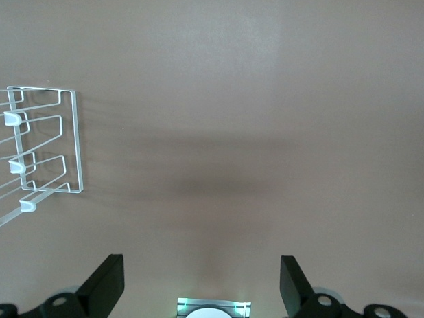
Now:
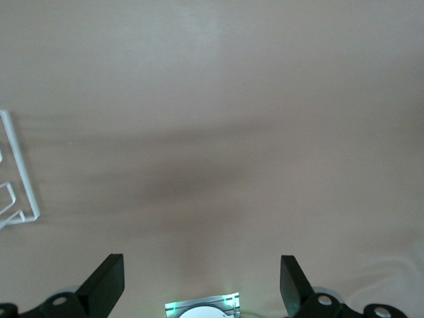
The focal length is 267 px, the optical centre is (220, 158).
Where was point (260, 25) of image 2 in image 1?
[320, 45]
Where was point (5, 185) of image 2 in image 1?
[60, 157]
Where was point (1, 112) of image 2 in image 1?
[69, 92]
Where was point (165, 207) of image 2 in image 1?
[196, 204]
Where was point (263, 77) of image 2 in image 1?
[314, 95]
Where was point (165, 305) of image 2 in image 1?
[178, 299]
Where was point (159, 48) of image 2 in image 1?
[219, 53]
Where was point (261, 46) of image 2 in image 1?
[317, 64]
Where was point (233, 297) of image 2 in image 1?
[245, 305]
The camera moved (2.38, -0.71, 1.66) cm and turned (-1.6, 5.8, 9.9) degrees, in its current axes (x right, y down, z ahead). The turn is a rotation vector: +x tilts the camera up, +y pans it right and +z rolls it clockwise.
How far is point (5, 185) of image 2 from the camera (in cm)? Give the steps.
In image 1: (60, 157)
Lens distortion: small
With the camera's turn undone = (60, 157) rotated by (1.6, -5.8, -9.9) degrees = (23, 181)
Parallax in x = 23 - 5 = 18 px
Pixels from centre = 23 - 220 = -197 px
Depth = (focal length * move right - pixels from centre * move ahead) / parallax = (267 * 2.38 - (-197) * 1.66) / 18 = (635.46 - (-327.02)) / 18 = 962.48 / 18 = 53.5 cm
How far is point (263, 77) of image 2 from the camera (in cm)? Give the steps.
In image 1: (314, 95)
Lens distortion: small
With the camera's turn undone = (314, 95) rotated by (1.6, -5.8, -9.9) degrees = (273, 76)
Parallax in x = 273 - 263 = 10 px
Pixels from centre = 273 - 220 = 53 px
Depth = (focal length * move right - pixels from centre * move ahead) / parallax = (267 * 2.38 - 53 * 1.66) / 10 = (635.46 - 87.98) / 10 = 547.48 / 10 = 54.7 cm
